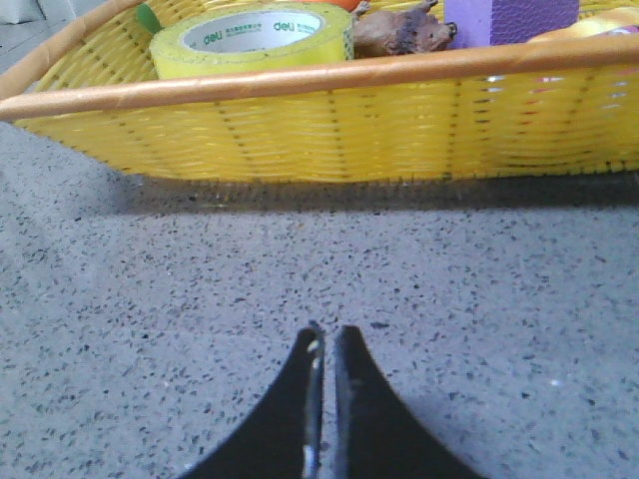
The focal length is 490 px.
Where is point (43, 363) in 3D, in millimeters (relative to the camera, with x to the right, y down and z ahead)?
(-100, 48, 177)

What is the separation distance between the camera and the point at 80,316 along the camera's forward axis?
0.634ft

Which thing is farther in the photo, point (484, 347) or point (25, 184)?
point (25, 184)

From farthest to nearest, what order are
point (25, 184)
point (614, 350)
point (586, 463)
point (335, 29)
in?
point (25, 184) > point (335, 29) > point (614, 350) > point (586, 463)

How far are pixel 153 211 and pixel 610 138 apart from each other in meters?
0.208

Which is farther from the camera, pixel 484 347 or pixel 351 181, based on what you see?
pixel 351 181

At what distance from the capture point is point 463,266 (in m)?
0.191

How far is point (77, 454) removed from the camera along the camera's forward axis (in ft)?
0.486

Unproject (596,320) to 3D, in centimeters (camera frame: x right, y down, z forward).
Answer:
(9.1, 3.1, 16.5)

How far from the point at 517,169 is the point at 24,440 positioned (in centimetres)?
21.1

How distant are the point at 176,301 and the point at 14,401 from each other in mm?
61

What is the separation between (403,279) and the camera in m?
0.189

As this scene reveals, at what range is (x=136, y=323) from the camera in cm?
18.7

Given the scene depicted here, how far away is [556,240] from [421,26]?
0.602 ft

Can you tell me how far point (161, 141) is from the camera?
0.218 metres

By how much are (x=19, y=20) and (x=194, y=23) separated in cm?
46.6

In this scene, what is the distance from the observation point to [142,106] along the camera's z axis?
191 millimetres

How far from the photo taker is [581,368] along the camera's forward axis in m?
0.151

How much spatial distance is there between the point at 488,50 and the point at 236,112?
9.6 cm

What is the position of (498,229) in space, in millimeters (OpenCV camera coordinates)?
(73, 0, 206)

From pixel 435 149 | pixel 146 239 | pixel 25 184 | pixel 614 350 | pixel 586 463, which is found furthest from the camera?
pixel 25 184

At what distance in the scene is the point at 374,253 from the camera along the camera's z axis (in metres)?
0.203
